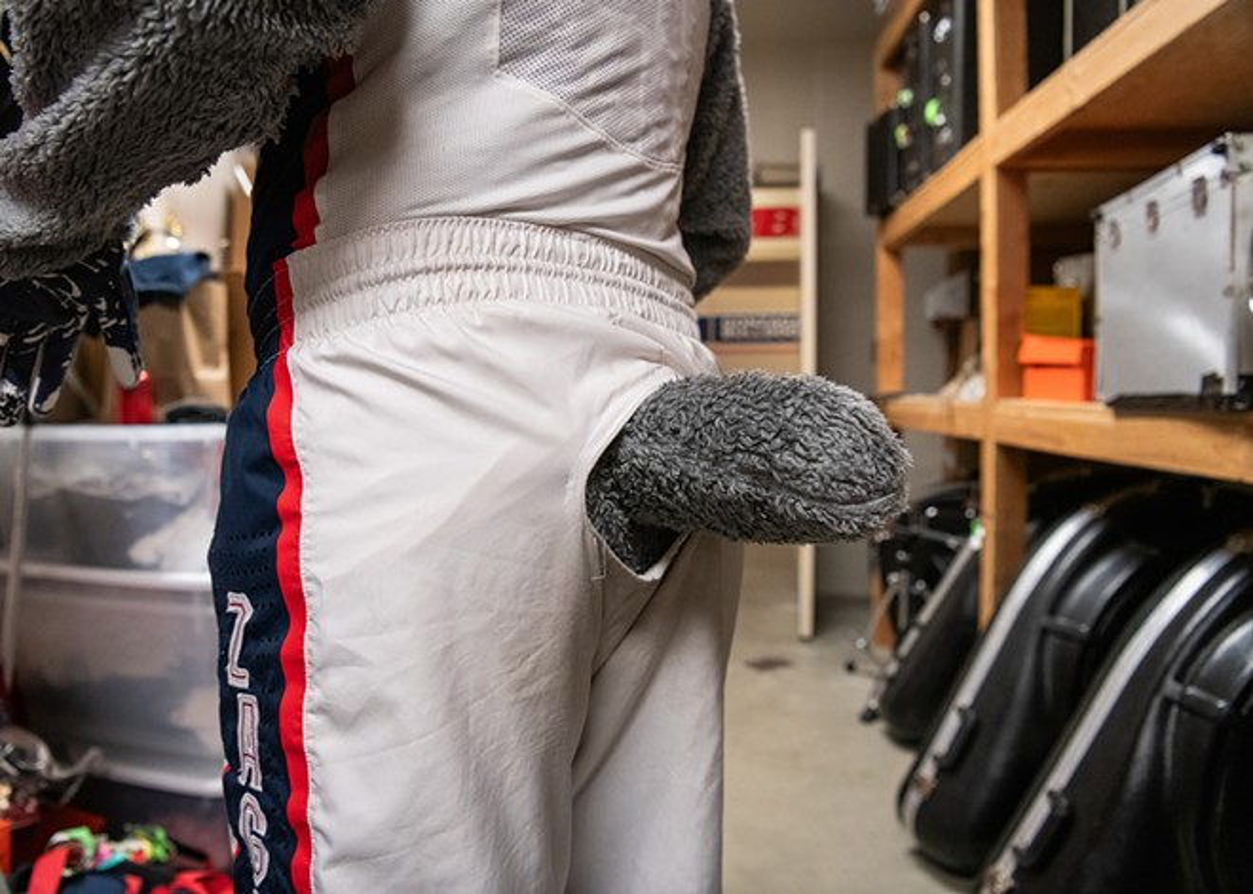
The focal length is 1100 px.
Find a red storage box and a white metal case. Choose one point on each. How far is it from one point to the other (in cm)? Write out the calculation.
Red storage box: pixel (1056, 367), depth ≈ 211.8 cm
White metal case: pixel (1179, 285), depth ≈ 155.4 cm
Difference across the image ≈ 8.7 cm
Depth difference = 211.8 − 155.4 = 56.4 cm
Total distance = √(difference across the image² + depth difference²) = √(8.7² + 56.4²) = 57.1 cm
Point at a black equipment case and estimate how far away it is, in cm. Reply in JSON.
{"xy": [1043, 663], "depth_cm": 183.5}
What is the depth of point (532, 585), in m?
0.926
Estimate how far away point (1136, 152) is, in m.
2.023
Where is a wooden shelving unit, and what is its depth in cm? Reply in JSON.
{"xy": [783, 304], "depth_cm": 387.9}
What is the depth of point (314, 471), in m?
0.910
